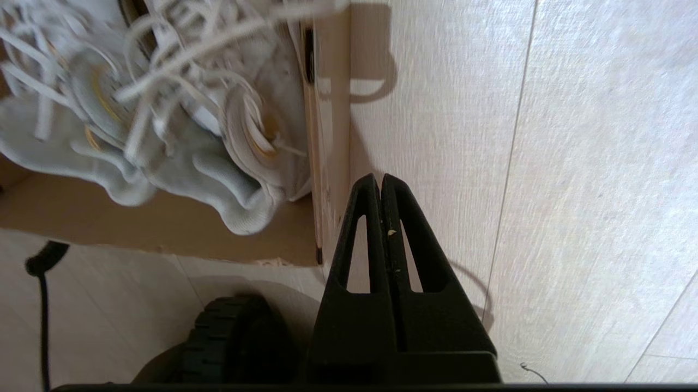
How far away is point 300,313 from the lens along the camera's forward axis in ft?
1.601

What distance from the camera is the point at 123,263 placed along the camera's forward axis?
1.628ft

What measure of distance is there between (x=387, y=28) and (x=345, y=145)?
9.2cm

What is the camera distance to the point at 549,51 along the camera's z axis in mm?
250

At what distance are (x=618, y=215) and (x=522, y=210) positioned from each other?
8.2cm

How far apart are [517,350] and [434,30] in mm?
390

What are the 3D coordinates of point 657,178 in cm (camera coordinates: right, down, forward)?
(25.7, -1.6, 29.1)

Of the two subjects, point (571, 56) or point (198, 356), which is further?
point (198, 356)

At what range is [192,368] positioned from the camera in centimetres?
39.5

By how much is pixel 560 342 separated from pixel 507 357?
67 mm

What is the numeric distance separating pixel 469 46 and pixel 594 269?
0.853 ft

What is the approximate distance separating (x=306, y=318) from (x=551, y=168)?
0.361m

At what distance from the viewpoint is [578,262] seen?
1.143ft

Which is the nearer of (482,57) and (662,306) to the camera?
(482,57)

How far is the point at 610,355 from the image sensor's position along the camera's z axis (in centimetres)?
41.5

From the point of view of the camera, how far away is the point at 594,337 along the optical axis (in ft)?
1.320

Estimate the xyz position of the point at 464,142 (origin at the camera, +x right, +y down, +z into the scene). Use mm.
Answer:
(97, -47, 298)

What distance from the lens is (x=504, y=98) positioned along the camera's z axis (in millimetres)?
273

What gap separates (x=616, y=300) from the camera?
368mm

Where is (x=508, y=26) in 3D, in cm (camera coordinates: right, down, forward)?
(11.1, -12.1, 24.5)
